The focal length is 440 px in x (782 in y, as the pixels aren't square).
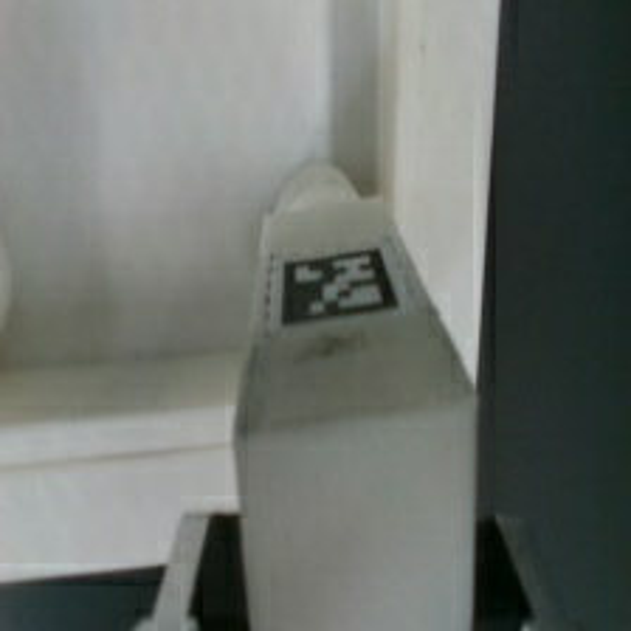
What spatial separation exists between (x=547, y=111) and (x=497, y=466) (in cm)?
7.7

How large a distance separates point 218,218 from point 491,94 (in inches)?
3.38

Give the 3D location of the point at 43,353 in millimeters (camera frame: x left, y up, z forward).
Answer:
(92, -8, 148)

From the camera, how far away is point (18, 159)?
0.137m

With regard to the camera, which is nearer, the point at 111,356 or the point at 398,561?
the point at 398,561

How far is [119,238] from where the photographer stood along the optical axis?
145 mm

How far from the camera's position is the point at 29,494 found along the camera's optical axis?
129mm

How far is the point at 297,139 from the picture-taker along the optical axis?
145mm

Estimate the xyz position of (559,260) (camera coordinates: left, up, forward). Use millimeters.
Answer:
(-88, 10, 165)

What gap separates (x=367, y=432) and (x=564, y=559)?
6.48 inches

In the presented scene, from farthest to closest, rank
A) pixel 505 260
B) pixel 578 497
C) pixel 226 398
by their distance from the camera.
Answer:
pixel 578 497
pixel 505 260
pixel 226 398

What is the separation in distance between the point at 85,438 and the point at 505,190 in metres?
0.143

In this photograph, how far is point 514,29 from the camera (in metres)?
0.149

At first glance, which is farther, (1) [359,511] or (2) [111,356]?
(2) [111,356]

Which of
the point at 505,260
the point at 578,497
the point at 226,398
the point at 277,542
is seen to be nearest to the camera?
the point at 277,542

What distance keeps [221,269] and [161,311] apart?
0.070 ft

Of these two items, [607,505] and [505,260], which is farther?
[607,505]

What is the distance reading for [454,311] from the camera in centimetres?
13.4

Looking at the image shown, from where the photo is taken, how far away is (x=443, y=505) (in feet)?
0.214

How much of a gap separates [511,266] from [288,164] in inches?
3.31

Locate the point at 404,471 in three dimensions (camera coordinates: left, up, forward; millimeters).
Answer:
(-12, -13, 64)

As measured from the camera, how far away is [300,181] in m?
0.140

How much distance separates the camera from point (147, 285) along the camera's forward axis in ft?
0.486
